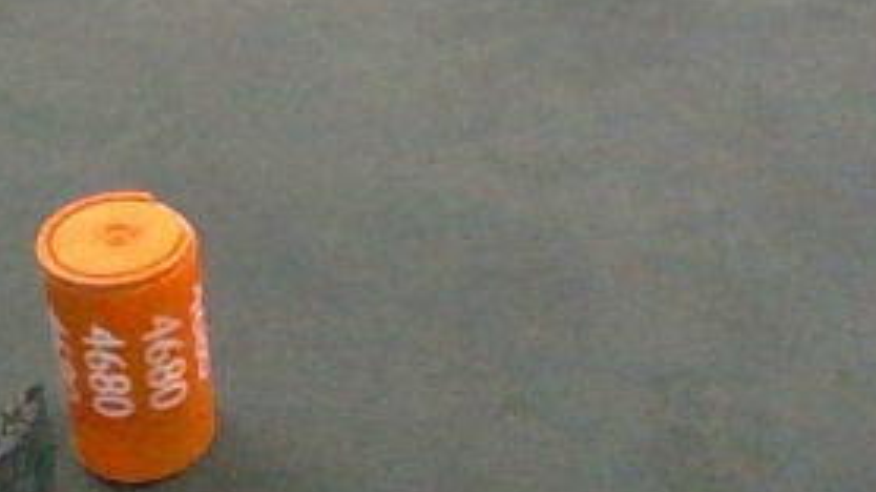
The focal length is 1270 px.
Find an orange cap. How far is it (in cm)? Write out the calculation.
Location: (127, 335)
Opposite edges: (105, 192), (163, 480)
Apparent size = √((163 - 105)² + (480 - 192)²) = 294 px
True size ≈ 9.1 cm
Distance = focal length · true size / apparent size = 1270 · 9.1 / 294 = 39.3 cm
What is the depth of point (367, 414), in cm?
42.3
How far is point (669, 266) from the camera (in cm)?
50.2
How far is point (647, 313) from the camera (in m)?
0.47
